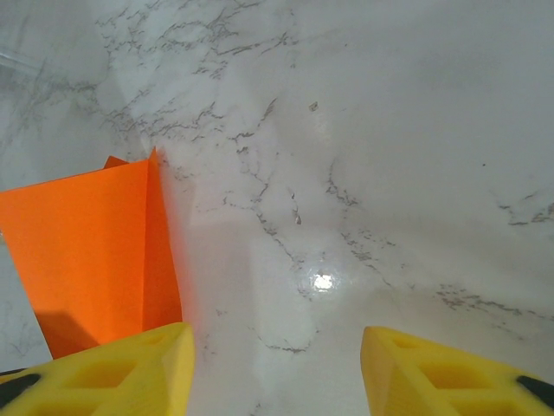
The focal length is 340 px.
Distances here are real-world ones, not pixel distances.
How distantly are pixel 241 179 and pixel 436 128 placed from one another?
82 millimetres

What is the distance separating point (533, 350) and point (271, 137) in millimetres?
112

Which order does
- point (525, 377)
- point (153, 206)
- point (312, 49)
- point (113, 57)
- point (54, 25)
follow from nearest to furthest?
point (525, 377) < point (312, 49) < point (153, 206) < point (113, 57) < point (54, 25)

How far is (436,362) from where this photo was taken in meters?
0.070

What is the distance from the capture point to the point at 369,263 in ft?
0.375

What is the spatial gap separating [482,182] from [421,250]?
0.026 m

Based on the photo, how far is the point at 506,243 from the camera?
91 mm

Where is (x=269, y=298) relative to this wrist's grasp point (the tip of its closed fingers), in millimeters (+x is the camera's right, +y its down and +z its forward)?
(-4, 0, 46)

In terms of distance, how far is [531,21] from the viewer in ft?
0.299

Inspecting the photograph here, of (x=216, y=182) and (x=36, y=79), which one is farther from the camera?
(x=36, y=79)

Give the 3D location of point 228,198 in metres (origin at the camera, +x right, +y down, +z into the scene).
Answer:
(-0.022, -0.006, 0.157)

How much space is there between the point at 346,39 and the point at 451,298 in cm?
9.6

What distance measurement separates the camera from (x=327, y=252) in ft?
0.407

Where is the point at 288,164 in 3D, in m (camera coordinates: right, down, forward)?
(0.005, -0.019, 0.138)

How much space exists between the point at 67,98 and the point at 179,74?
0.530 ft

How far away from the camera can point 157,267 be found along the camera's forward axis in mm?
187

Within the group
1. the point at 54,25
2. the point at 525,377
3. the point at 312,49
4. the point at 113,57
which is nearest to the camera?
the point at 525,377

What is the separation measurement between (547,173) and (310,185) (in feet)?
0.236

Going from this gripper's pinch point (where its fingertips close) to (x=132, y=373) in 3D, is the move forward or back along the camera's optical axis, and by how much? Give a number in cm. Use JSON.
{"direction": "back", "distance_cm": 2.8}

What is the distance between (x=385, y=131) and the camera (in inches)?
4.48

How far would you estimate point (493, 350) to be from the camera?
91 mm

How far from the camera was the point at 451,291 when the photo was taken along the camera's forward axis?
0.098m

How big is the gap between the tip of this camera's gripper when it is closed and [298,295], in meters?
0.038

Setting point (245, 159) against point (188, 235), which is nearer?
point (245, 159)

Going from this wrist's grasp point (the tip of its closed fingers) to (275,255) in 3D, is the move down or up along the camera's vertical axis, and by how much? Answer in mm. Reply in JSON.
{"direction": "up", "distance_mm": 18}

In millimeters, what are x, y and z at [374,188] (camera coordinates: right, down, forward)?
(33, -8, 115)

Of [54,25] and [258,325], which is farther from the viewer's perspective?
[54,25]
